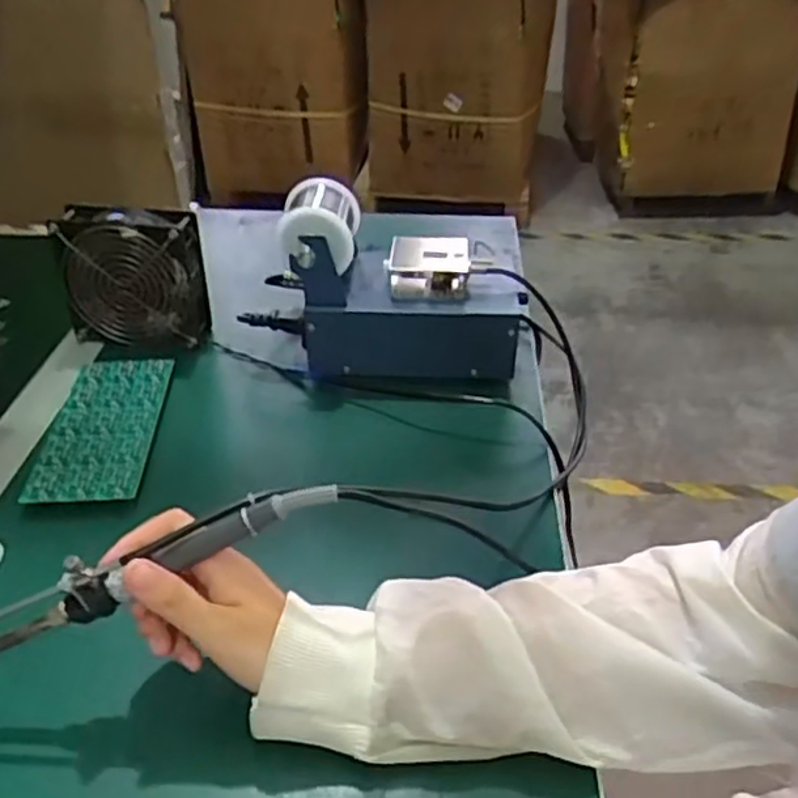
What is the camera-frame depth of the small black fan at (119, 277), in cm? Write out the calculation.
Edges: (63, 277), (203, 277)
True size parallel to the image plane ≈ 12.6 cm
Size in pixels = 203 - 63 = 140 px
Focal length ≈ 780 px
Depth = focal length × true size / size in pixels = 780 × 12.6 / 140 = 70.2 cm
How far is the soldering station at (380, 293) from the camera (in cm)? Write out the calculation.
Edges: (269, 275), (510, 379)
True size parallel to the image plane ≈ 23.0 cm
Size in pixels = √((510 - 269)² + (379 - 275)²) = 262 px
Depth = focal length × true size / size in pixels = 780 × 23.0 / 262 = 68.5 cm
